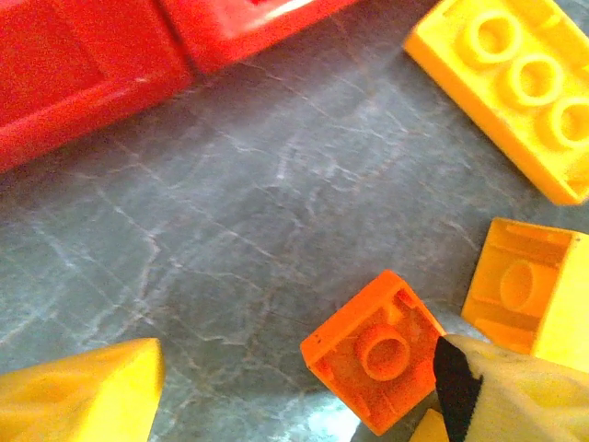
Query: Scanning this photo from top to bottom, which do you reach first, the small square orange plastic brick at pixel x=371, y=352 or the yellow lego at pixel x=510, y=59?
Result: The yellow lego
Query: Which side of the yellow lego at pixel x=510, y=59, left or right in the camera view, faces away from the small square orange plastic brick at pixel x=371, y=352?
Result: Right
